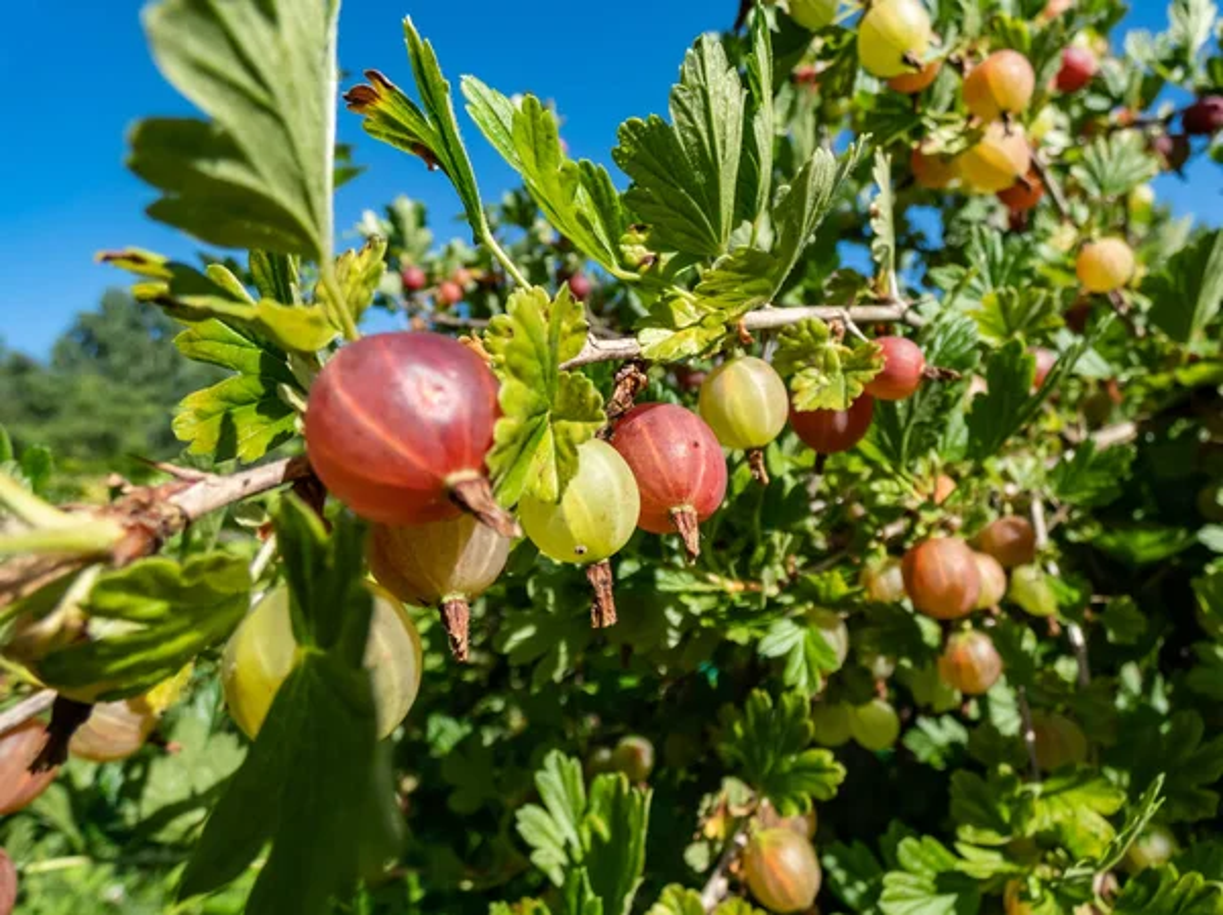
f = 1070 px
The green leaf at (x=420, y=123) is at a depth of 6 inches.
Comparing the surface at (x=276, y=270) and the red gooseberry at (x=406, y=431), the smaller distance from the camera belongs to the red gooseberry at (x=406, y=431).
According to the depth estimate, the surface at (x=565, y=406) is 5 inches from the camera.
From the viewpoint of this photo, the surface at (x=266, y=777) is 5 inches away.
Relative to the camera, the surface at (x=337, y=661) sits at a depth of 4 inches.
